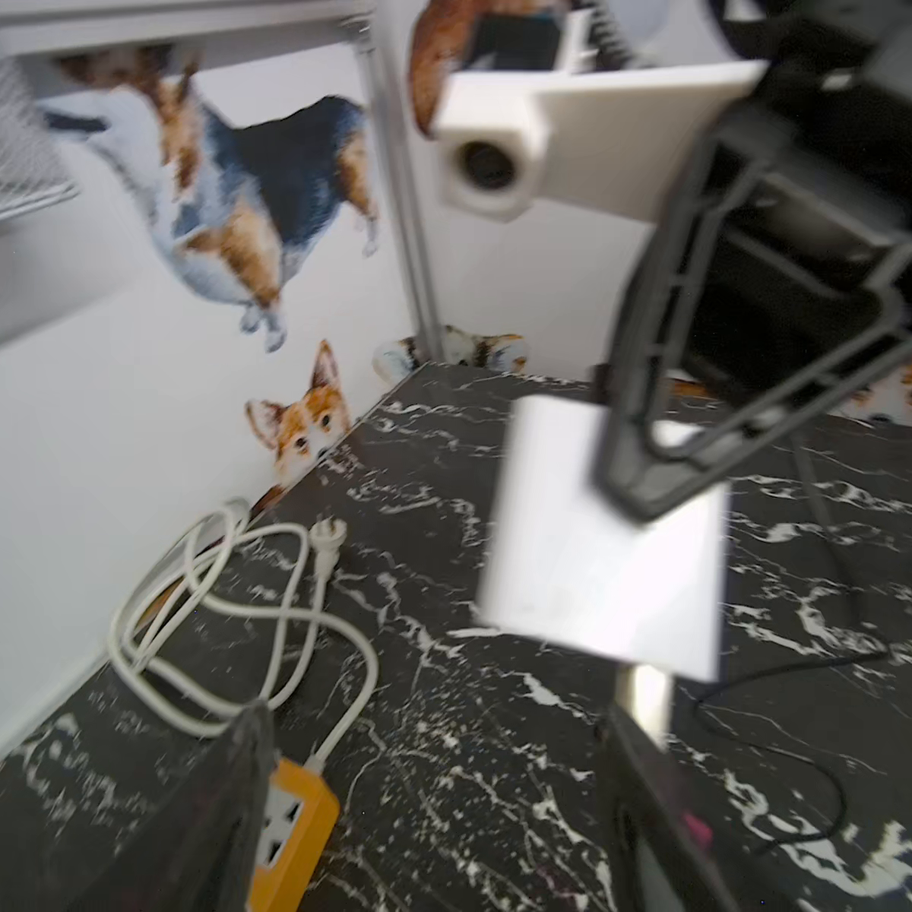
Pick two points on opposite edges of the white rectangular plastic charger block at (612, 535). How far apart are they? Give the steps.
Real size ≈ 4.8 cm
Endpoints: (492, 511), (724, 558)
Size in pixels = √((724 - 492)² + (558 - 511)²) = 237 px
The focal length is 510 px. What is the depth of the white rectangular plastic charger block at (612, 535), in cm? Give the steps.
Depth = focal length × real size / size in pixels = 510 × 4.8 / 237 = 10.3 cm
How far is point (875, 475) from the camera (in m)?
0.441
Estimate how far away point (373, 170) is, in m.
0.668
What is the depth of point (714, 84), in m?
0.124
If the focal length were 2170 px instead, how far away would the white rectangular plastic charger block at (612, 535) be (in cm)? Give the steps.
Depth = focal length × real size / size in pixels = 2170 × 4.8 / 237 = 43.9 cm
